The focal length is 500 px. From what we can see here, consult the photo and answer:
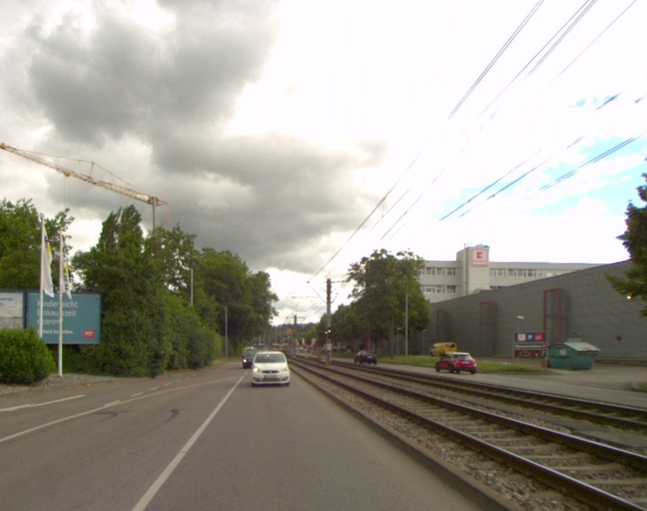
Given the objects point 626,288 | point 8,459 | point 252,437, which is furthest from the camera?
point 626,288

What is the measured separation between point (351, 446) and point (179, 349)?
2633 centimetres

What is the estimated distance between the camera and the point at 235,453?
7.58 m

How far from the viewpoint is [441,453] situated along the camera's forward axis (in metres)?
7.69

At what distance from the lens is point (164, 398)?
53.7 ft

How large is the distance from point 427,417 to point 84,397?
39.1 ft

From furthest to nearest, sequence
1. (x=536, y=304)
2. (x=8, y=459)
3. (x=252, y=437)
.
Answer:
(x=536, y=304)
(x=252, y=437)
(x=8, y=459)

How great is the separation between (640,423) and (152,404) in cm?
1267

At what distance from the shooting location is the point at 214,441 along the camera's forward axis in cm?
861

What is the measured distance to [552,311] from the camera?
192 ft

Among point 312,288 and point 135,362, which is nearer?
point 135,362

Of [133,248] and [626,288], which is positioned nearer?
[626,288]

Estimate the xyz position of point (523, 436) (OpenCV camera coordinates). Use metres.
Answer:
(3.43, 3.19, 8.85)

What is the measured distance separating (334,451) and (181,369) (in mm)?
26901

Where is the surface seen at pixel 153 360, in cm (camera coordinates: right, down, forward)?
(-969, 582, 2654)

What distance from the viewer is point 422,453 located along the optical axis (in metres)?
7.43

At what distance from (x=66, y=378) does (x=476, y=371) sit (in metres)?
24.7

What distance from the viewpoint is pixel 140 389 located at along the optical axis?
19.8 meters

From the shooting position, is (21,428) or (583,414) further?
(583,414)

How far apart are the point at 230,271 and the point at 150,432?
2707 inches

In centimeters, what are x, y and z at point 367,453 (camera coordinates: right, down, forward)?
(68, 319, 777)

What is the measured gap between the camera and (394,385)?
68.8 feet

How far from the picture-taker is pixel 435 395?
54.6 feet
